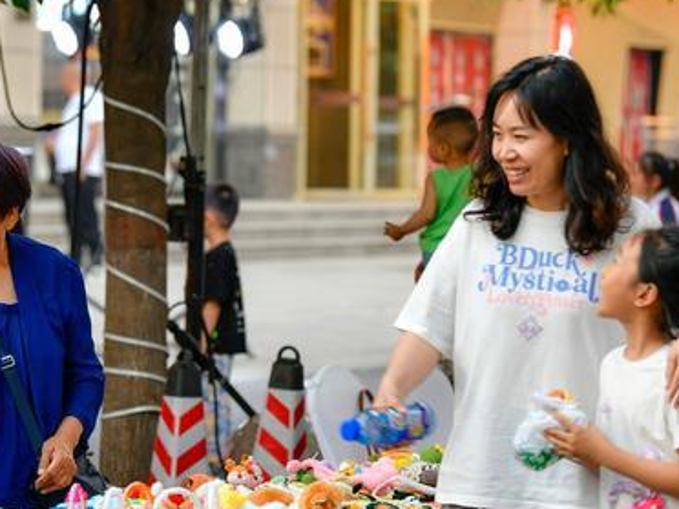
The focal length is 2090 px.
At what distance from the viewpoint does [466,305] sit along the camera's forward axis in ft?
16.0

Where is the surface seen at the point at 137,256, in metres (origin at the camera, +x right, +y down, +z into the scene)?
(-0.76, 0.01, 7.89)

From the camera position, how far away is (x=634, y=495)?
15.1ft

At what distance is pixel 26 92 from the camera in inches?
840

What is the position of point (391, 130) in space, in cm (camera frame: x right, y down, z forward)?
(67, -160, 2693)

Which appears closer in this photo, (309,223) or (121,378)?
(121,378)

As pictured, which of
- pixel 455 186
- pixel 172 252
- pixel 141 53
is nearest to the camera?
pixel 141 53

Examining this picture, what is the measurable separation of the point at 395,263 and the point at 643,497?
1796cm

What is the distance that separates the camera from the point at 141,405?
793 cm

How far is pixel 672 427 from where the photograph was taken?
4.54 m

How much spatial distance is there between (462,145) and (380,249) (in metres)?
13.6

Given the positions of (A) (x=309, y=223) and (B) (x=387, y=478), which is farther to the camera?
(A) (x=309, y=223)

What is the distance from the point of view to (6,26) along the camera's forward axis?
69.2 feet

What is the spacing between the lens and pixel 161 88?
7.84 meters

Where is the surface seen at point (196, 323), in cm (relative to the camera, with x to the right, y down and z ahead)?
(-64, 31, 925)

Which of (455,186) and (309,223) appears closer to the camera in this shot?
(455,186)

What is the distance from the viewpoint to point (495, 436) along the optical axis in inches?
189

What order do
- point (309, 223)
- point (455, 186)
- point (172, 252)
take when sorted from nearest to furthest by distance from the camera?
point (455, 186) → point (172, 252) → point (309, 223)

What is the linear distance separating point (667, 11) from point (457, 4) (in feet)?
14.3

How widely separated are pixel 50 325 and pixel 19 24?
52.6 feet

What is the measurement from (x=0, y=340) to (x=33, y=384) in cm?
15

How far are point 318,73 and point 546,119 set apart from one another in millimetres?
21120

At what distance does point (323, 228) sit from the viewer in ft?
76.7
